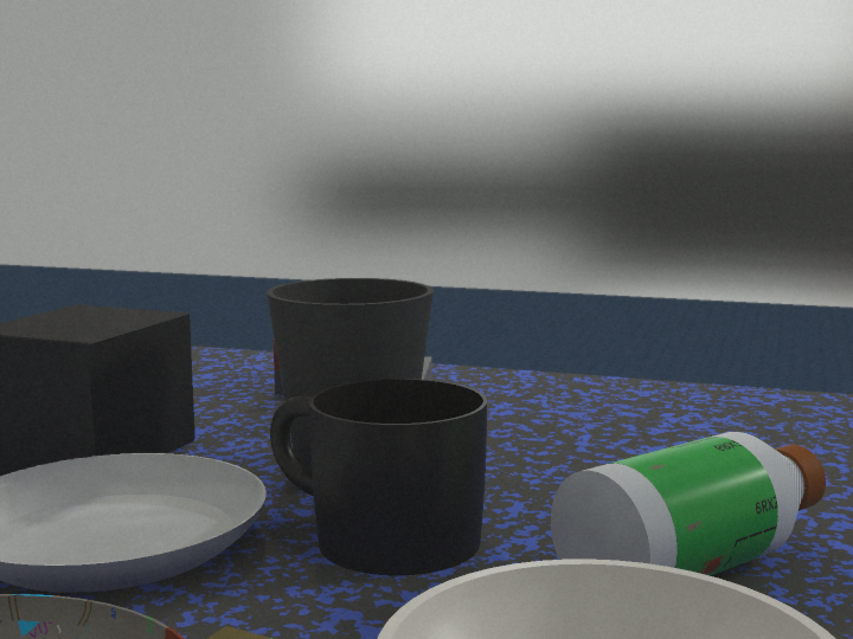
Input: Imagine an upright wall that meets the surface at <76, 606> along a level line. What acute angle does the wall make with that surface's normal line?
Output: 79°
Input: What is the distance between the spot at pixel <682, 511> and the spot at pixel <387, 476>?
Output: 122 mm
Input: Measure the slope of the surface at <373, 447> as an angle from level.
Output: 89°
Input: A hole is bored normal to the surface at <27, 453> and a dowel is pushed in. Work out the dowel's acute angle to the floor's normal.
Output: 90°
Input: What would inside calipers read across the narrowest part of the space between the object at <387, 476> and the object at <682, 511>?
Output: 39 mm
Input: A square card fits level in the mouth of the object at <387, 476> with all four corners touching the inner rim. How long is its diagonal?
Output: 77 mm
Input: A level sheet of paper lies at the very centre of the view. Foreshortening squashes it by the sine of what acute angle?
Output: 11°
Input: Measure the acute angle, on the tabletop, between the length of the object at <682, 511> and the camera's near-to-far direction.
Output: 54°
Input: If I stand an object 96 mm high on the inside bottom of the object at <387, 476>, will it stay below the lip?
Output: No
